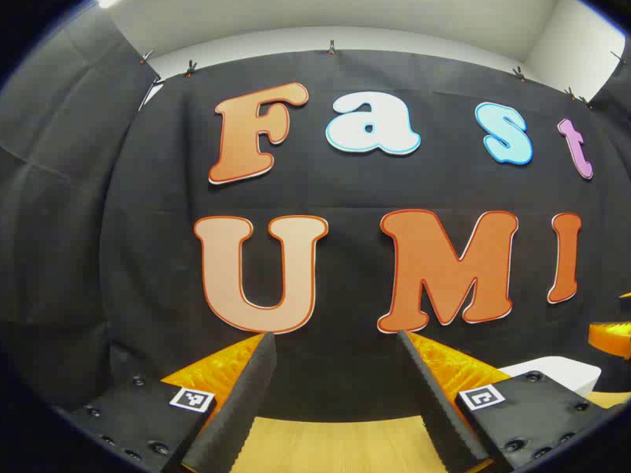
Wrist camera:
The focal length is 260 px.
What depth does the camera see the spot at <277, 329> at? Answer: About 48.3 centimeters
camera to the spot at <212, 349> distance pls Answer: About 50.1 centimeters
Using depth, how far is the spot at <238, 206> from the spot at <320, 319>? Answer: About 32.7 centimeters
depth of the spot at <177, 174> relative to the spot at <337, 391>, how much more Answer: About 10.3 centimeters
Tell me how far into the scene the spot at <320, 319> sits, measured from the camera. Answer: About 47.7 centimeters
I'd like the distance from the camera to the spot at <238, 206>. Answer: About 54.2 centimeters
